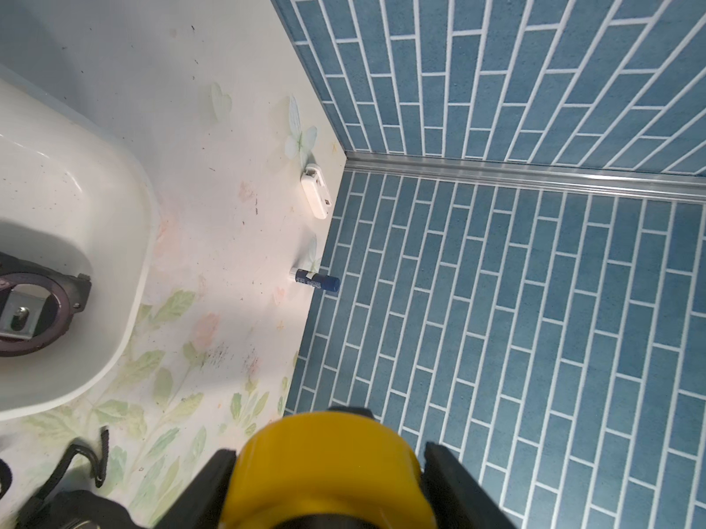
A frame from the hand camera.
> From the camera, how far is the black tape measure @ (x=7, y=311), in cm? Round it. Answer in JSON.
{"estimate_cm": 16}
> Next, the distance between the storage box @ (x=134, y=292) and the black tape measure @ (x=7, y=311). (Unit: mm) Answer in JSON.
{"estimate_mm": 66}
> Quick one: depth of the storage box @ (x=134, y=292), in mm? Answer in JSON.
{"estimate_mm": 205}
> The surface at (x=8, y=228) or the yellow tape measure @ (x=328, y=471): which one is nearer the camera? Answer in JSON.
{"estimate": "yellow tape measure @ (x=328, y=471)"}
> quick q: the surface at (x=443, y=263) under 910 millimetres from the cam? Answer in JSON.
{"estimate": true}
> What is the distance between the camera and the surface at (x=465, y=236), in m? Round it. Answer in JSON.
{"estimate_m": 0.68}
